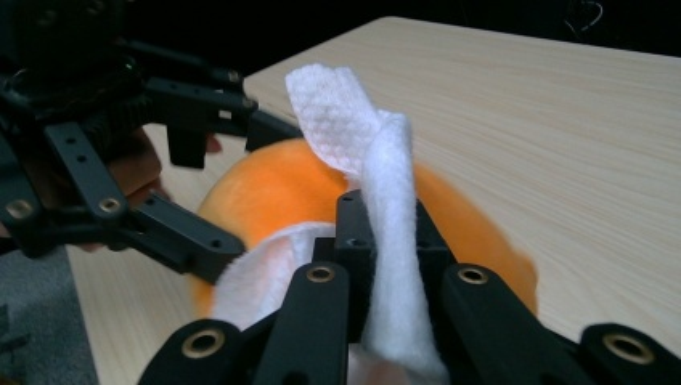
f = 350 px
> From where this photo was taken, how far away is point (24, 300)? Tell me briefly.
Point (24, 300) appears at a camera distance of 47.3 inches.
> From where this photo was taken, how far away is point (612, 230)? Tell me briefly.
Point (612, 230) appears at a camera distance of 9.1 inches.
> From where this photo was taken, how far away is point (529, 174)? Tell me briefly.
Point (529, 174) appears at a camera distance of 11.2 inches.
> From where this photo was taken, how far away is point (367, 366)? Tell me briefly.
Point (367, 366) appears at a camera distance of 2.7 inches.
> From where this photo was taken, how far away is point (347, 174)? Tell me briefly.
Point (347, 174) appears at a camera distance of 4.5 inches.
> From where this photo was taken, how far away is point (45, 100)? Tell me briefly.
Point (45, 100) appears at a camera distance of 5.1 inches.
